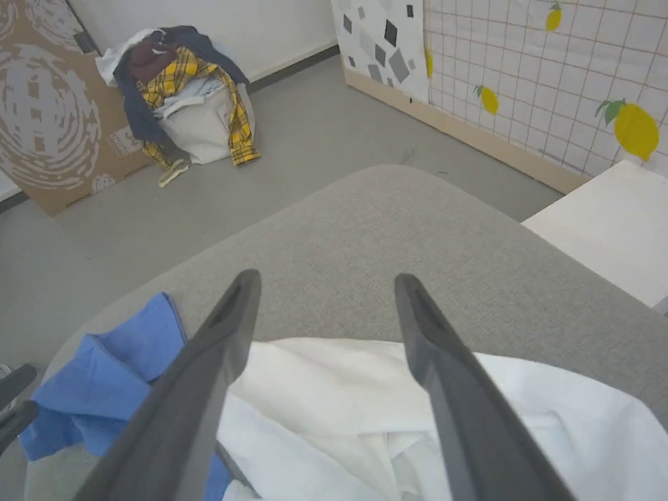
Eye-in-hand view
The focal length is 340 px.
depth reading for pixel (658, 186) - 583 millimetres
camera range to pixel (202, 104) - 1158 millimetres
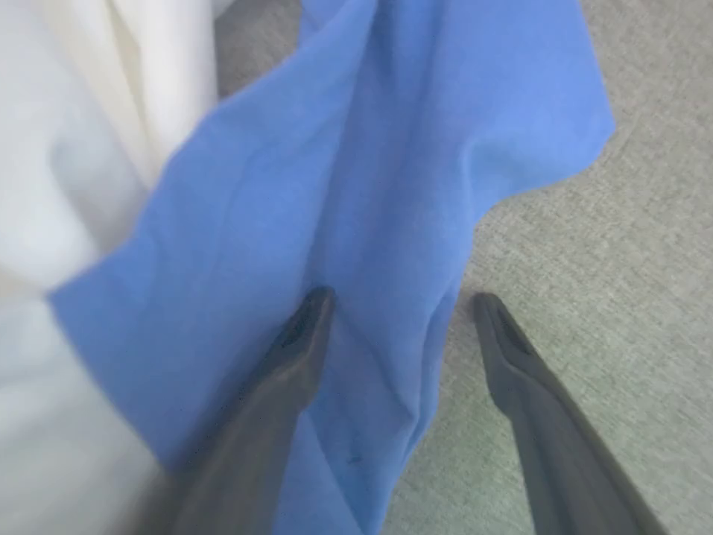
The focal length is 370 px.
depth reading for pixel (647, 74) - 86 millimetres
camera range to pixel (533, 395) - 70 millimetres
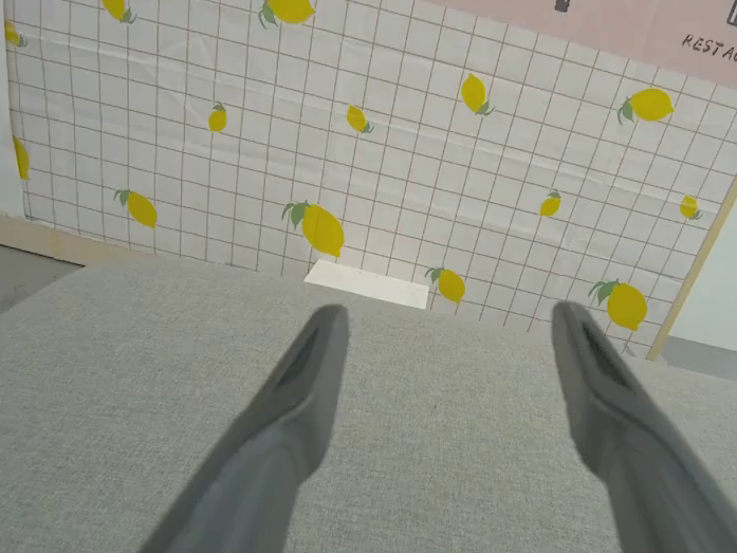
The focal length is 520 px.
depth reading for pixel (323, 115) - 868 millimetres
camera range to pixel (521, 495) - 275 millimetres
